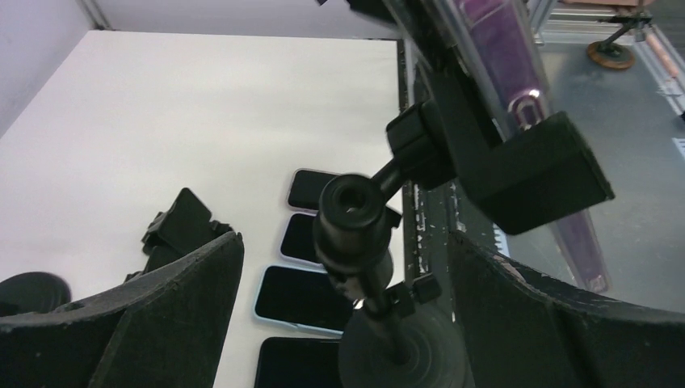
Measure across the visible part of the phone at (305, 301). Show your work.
Actual size ≈ 7.6 cm
Endpoints: (299, 329), (313, 269)
Size in the image = √((313 - 299)² + (329 - 269)²) = 62 px
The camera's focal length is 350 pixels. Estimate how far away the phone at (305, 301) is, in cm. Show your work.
Depth = focal length · actual size / size in the image = 350 · 7.6 / 62 = 42.9 cm
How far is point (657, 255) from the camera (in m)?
0.492
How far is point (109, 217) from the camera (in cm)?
52.0
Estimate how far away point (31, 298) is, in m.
0.438
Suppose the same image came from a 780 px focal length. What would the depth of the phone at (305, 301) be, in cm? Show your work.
Depth = focal length · actual size / size in the image = 780 · 7.6 / 62 = 95.6 cm
